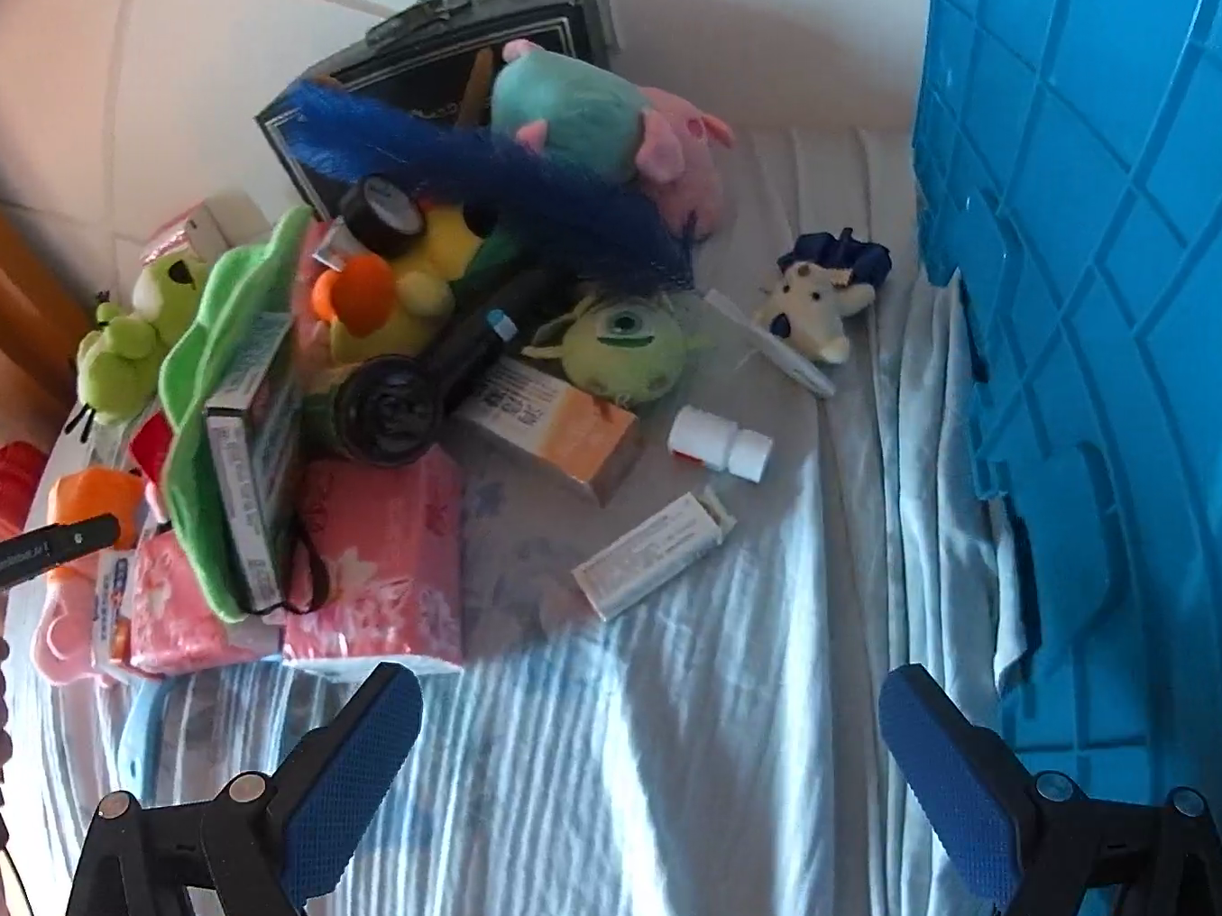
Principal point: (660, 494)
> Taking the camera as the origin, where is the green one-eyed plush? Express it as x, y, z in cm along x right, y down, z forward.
(-1.2, -7.9, 27.1)
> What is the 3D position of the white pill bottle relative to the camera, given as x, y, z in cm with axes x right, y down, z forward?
(3.3, -3.1, 27.6)
